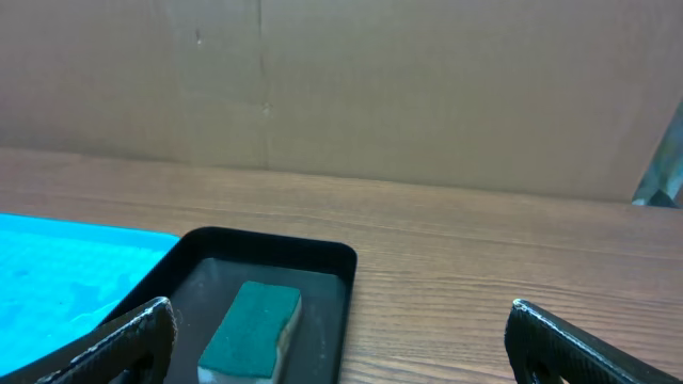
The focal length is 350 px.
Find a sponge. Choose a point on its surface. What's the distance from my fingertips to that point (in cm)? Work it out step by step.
Where the fingertips would meet: pixel (337, 317), depth ~ 9.5 cm
Sponge: pixel (245, 352), depth ~ 25.6 cm
Ahead = object depth - fingertip depth = 25.6 - 9.5 = 16.1 cm
Right of the fingertips ~ -6.8 cm
Down from the fingertips ~ 8.5 cm
Straight-line distance = sqrt(ahead**2 + right**2 + down**2) = sqrt(16.1**2 + (-6.8)**2 + 8.5**2) = 19.4 cm
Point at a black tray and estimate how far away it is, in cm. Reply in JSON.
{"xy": [219, 257], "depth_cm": 39.5}
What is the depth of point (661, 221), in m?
0.56
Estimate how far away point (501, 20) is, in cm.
50.3
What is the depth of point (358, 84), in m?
0.56
